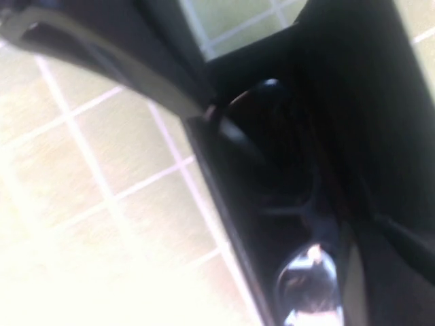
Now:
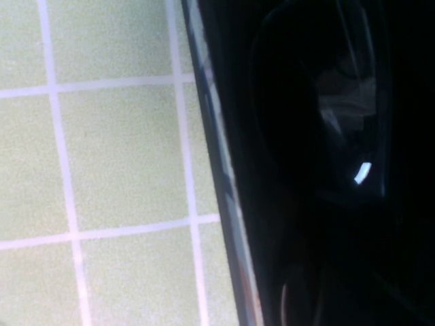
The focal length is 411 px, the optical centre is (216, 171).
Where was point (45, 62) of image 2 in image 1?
[101, 186]
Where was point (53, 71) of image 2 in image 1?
[107, 190]
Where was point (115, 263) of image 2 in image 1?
[185, 291]
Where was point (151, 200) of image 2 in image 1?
[192, 244]
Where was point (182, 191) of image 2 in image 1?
[209, 230]
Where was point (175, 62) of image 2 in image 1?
[175, 156]
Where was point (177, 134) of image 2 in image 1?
[193, 197]
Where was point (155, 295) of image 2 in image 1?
[217, 303]
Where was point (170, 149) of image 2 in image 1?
[192, 208]
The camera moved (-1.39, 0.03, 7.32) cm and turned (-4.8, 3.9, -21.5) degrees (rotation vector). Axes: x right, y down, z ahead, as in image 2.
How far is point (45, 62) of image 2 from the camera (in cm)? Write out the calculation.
Match in image 1: (101, 186)
Lens distortion: small
Corrected for the turn = (101, 186) rotated by (4.8, -3.9, 21.5) degrees = (79, 103)
Parallax in y = 103 − 62 = 41 px
Pixels from centre = 103 − 171 = -68 px
Depth = (focal length × move down − pixels from centre × move ahead) / parallax = (411 × 0.03 − (-68) × 7.32) / 41 = (12.33 − (-497.76)) / 41 = 510.09 / 41 = 12.4 cm
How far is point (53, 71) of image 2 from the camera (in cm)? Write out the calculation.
Match in image 1: (107, 190)
Lens distortion: small
Corrected for the turn = (107, 190) rotated by (4.8, -3.9, 21.5) degrees = (84, 109)
Parallax in y = 109 − 71 = 38 px
Pixels from centre = 109 − 171 = -62 px
Depth = (focal length × move down − pixels from centre × move ahead) / parallax = (411 × 0.03 − (-62) × 7.32) / 38 = (12.33 − (-453.84)) / 38 = 466.17 / 38 = 12.3 cm
